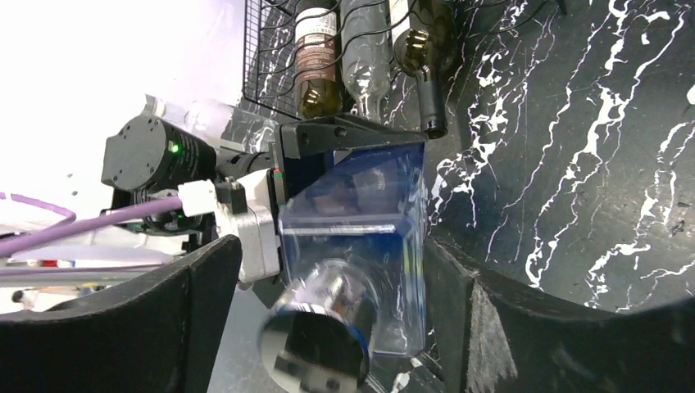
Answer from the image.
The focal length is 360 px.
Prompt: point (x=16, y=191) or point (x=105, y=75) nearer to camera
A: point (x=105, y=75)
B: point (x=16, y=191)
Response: B

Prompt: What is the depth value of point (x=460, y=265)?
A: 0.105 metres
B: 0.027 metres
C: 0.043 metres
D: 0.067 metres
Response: A

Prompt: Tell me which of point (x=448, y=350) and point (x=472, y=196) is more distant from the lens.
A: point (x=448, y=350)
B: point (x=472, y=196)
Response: B

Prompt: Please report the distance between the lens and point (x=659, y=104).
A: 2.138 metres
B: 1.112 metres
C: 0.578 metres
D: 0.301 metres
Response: D

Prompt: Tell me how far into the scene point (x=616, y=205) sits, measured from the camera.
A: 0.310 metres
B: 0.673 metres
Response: A

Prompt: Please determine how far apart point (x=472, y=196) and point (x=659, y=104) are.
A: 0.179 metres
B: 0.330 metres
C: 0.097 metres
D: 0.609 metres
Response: A

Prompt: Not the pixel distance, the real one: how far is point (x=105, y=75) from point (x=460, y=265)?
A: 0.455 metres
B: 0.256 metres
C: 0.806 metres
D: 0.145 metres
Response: C

